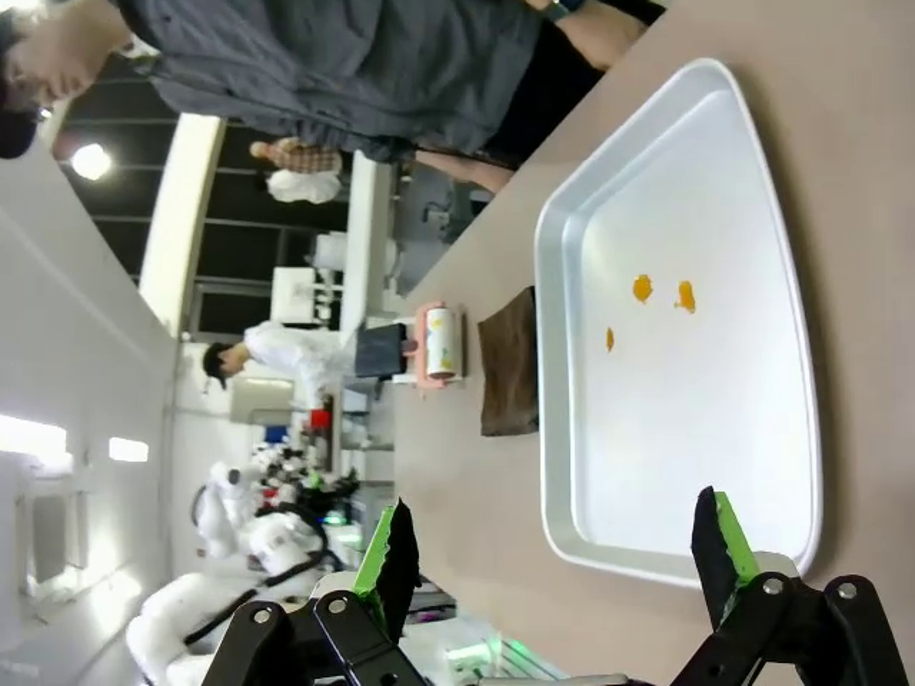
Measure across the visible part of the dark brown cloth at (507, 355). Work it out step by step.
Physical span ≈ 15.8 cm
Edge pixels: (506, 306), (511, 434)
Span in pixels = sqrt((511 - 506)^2 + (434 - 306)^2) = 128 px
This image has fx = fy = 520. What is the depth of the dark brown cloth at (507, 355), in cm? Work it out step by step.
Distance = focal length * physical span / span in pixels = 520 * 15.8 / 128 = 64.2 cm
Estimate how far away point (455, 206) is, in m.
2.459
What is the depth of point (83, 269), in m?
2.738
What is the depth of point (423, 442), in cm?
97.1
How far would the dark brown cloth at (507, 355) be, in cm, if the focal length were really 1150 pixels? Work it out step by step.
Distance = focal length * physical span / span in pixels = 1150 * 15.8 / 128 = 142.0 cm
